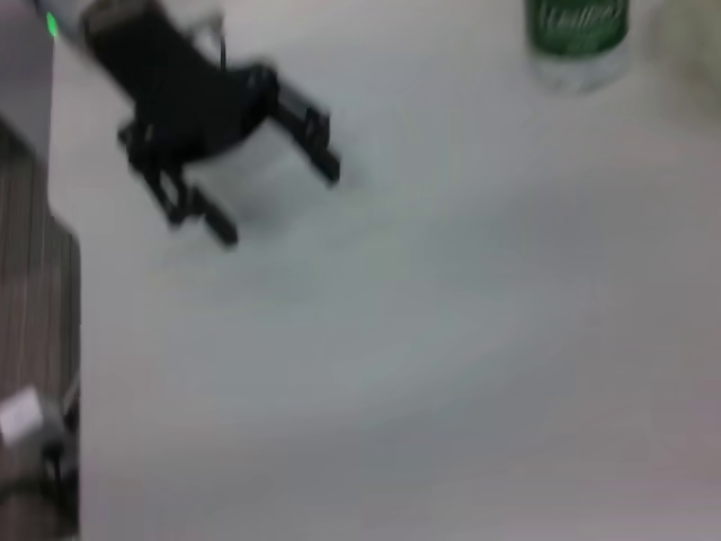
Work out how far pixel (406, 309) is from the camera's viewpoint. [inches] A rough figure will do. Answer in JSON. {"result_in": 14}
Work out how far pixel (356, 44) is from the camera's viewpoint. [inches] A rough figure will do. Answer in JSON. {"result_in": 20}
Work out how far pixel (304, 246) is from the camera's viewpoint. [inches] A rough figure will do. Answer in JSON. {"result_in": 16}
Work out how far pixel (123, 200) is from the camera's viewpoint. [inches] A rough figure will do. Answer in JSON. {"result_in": 18}
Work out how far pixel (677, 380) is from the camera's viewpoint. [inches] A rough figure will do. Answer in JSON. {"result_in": 12}
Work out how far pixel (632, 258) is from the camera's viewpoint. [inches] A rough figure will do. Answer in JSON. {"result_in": 14}
